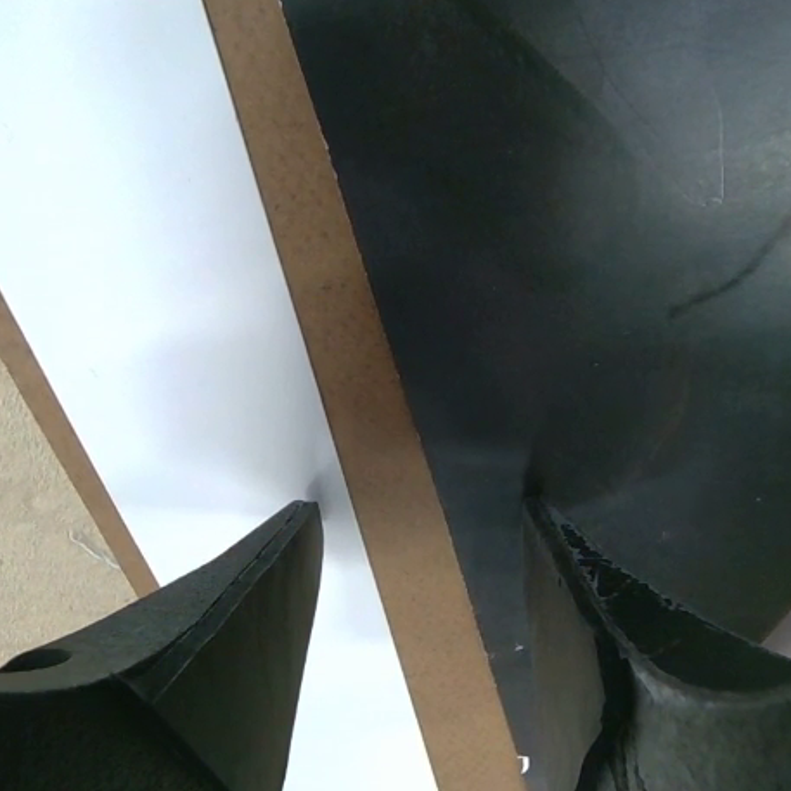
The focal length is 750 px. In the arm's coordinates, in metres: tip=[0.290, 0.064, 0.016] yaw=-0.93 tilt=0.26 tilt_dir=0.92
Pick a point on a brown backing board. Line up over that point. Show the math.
Brown backing board: pixel (376, 438)
Going straight down, the gripper lands at: (424, 501)
Error right in the image ~ -0.009 m
Error up in the image ~ 0.015 m
Image right, in the arm's axes = (cos(yaw), sin(yaw)) = (cos(-0.93), sin(-0.93)) = (0.598, -0.802)
Image up, in the arm's axes = (-sin(yaw), cos(yaw)) = (0.802, 0.598)
Move = error right * image right + error up * image up = -0.009 * (0.598, -0.802) + 0.015 * (0.802, 0.598) = (0.007, 0.016) m
Goal = tip + move = (0.290, 0.064) + (0.007, 0.016) = (0.297, 0.080) m
Distance to move = sqrt(0.007**2 + 0.016**2) = 0.017 m
Lined up already (within 0.02 m)? 0.017 < 0.02, so yes
